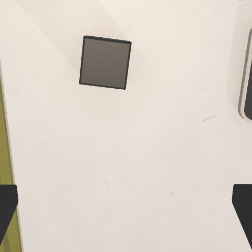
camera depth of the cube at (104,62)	212 mm.
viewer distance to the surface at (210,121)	254 mm.
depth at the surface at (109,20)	233 mm.
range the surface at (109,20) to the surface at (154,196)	130 mm.
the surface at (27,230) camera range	270 mm.
